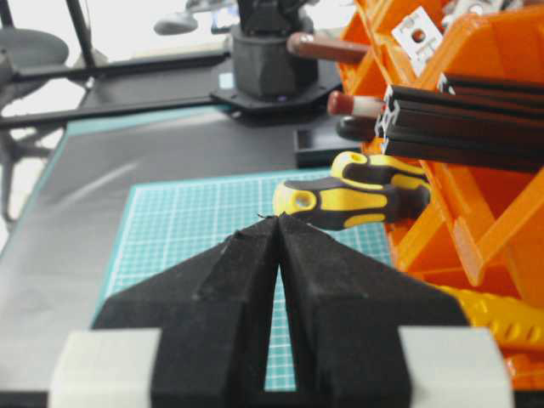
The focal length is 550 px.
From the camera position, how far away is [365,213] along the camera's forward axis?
29.9 centimetres

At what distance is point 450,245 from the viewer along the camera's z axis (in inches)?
10.59

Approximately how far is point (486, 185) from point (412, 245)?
2.63 inches

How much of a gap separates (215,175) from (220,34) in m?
0.466

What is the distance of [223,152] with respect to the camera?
0.643 metres

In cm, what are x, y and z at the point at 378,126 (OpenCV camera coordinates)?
(4.1, -3.2, 20.4)

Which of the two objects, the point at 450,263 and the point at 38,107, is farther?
the point at 38,107

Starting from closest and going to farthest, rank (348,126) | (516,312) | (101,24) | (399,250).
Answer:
(516,312) → (399,250) → (348,126) → (101,24)

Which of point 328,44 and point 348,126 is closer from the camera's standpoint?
point 348,126

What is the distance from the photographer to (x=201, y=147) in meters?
0.655

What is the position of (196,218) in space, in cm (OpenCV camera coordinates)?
(-7.2, 0.6, 55.4)

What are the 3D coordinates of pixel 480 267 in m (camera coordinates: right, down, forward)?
(0.060, 0.016, 0.157)

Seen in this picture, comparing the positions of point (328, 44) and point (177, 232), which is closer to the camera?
point (328, 44)

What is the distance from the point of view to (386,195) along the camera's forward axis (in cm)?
30.3

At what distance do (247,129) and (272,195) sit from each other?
0.453 ft

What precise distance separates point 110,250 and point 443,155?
409mm

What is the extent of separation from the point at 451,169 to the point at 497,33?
0.059 m

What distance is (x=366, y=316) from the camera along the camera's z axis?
74 mm

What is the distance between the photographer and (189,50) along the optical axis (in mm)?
945

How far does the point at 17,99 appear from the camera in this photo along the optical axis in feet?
2.619

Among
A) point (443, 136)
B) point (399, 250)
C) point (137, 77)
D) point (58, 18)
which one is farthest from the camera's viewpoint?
point (58, 18)

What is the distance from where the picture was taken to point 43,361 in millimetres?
441
